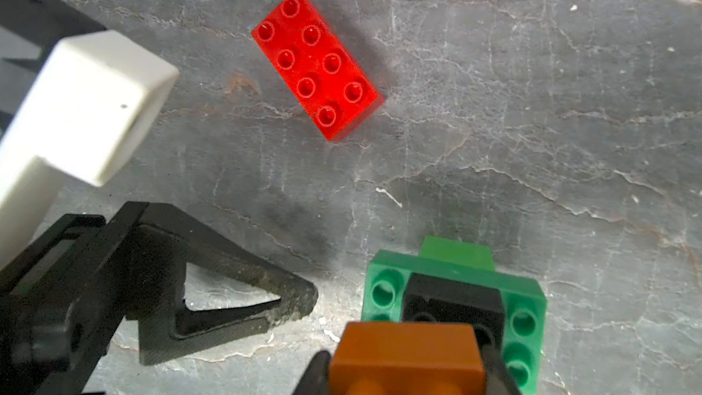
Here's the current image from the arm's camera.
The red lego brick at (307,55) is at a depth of 18.8 cm.
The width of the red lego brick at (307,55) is 3.2 cm.
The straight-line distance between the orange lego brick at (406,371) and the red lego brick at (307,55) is 14.2 cm.
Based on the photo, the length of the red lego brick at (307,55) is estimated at 6.6 cm.
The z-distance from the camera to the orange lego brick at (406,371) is 8.1 cm.
